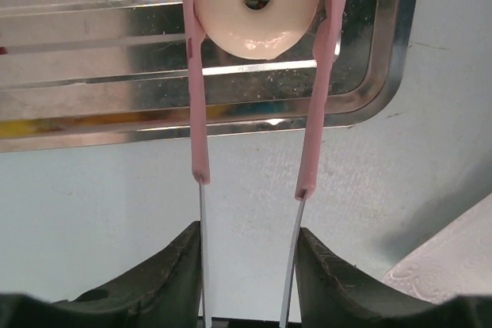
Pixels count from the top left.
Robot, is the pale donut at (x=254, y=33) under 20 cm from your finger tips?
Yes
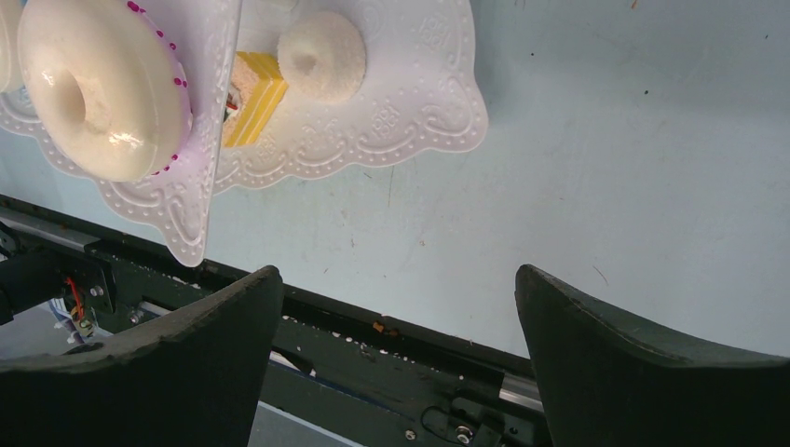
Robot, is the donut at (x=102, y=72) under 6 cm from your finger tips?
No
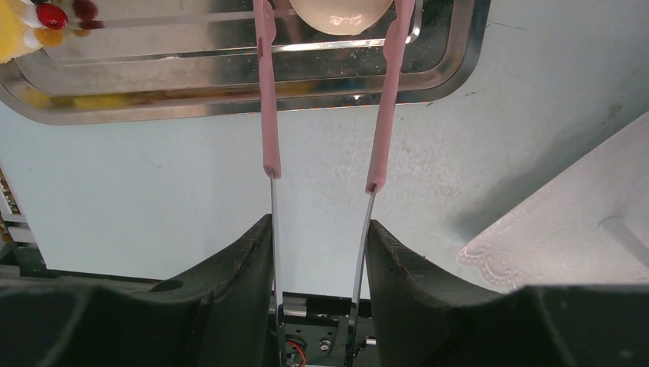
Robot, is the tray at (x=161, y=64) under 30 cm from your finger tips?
Yes
